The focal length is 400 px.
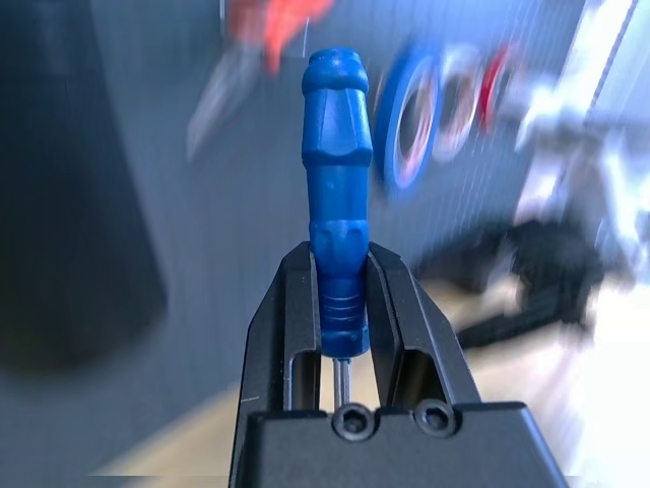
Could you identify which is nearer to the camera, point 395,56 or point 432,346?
point 432,346

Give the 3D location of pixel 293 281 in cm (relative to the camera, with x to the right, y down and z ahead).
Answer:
(-0.8, 0.9, 10.5)

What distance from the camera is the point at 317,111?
0.115 m

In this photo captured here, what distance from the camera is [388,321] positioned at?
0.315ft

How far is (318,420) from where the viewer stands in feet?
0.204

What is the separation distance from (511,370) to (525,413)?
406 mm

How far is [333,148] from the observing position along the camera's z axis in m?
0.114

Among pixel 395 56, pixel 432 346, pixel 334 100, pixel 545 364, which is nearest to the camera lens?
pixel 432 346

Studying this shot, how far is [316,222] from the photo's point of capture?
0.122 m

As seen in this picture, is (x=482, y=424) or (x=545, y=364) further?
(x=545, y=364)

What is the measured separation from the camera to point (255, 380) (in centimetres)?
7.9

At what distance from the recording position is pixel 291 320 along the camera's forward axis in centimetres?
9.2

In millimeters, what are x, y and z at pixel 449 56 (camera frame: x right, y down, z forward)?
(111, -169, 353)

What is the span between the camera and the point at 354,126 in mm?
115

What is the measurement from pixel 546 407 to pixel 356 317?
354mm

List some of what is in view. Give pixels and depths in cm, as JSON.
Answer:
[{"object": "small blue-handled screwdriver", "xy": [339, 193], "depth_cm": 11.8}]

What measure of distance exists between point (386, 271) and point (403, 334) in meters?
0.026
